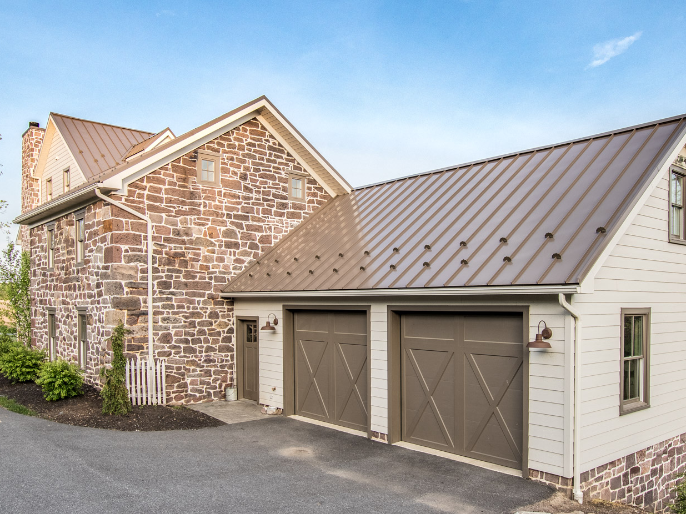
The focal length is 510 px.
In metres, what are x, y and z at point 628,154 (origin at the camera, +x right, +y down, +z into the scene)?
(4.99, -1.79, 8.68)

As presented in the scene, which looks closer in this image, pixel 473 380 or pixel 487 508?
pixel 487 508

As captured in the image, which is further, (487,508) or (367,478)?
(367,478)

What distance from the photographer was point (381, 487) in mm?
7037

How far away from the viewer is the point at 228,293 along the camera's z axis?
1310 centimetres

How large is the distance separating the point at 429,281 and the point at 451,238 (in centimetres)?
137

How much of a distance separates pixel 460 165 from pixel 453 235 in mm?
3614

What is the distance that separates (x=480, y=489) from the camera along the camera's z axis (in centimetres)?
682

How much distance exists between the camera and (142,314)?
12160 millimetres

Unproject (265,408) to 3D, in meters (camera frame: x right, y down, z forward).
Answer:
(-1.82, 3.55, 12.05)

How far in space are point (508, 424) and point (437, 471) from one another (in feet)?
4.20

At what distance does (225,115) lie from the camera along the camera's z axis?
13466 mm

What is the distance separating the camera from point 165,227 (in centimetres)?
1260

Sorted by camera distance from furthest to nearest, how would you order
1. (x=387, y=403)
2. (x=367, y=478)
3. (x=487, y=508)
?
1. (x=387, y=403)
2. (x=367, y=478)
3. (x=487, y=508)

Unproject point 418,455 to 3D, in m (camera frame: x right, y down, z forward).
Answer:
(1.26, 3.32, 8.44)

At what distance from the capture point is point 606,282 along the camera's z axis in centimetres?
729

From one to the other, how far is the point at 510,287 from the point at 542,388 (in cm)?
146

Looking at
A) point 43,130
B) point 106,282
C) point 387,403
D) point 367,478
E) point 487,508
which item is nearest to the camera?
point 487,508

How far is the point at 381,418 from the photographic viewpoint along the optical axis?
9347 millimetres

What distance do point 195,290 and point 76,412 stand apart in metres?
3.66

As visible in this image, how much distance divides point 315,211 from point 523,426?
9.88 m

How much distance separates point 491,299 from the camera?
7.67m
